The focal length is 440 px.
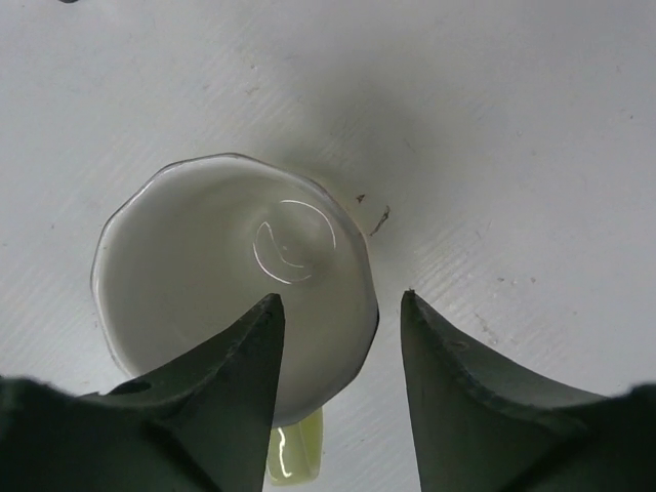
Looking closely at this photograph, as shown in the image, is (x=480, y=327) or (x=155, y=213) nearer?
(x=155, y=213)

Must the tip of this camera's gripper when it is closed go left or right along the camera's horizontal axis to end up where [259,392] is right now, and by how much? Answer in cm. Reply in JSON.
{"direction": "left", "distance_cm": 2.1}

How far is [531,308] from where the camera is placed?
0.234m

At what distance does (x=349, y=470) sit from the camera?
26.0cm

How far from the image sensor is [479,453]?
6.3 cm

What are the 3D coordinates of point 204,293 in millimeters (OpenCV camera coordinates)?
(-48, 19, 174)

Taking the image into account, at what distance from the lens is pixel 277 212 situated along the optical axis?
216mm

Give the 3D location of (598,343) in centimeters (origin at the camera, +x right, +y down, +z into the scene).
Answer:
(14.7, 5.3, 23.3)

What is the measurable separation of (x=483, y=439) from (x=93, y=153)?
0.820 feet

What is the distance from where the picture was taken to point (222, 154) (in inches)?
9.50

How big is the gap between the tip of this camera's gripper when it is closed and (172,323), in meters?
0.059

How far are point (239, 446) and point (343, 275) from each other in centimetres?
12.4

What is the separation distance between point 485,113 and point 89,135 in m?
0.210

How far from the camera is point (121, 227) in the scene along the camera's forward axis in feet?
0.424

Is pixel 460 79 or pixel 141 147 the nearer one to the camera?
pixel 460 79

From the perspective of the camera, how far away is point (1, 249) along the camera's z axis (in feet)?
0.855

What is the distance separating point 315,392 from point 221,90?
167 mm

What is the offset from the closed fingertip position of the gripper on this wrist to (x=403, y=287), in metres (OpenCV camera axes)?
(0.037, 0.004, 0.090)

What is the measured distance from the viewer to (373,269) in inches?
9.45

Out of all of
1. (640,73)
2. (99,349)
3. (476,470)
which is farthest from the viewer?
(99,349)

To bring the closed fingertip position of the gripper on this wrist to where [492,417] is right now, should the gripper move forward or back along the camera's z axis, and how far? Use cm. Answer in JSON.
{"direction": "back", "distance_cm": 9.2}

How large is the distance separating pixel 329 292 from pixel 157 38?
0.522 feet

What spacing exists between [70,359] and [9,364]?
3.9 centimetres

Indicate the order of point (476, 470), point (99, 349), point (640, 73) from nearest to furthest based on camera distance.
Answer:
1. point (476, 470)
2. point (640, 73)
3. point (99, 349)

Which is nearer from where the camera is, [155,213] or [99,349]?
[155,213]

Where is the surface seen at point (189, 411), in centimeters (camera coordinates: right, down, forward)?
(-1.9, 2.3, 6.1)

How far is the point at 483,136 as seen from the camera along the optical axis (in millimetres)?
223
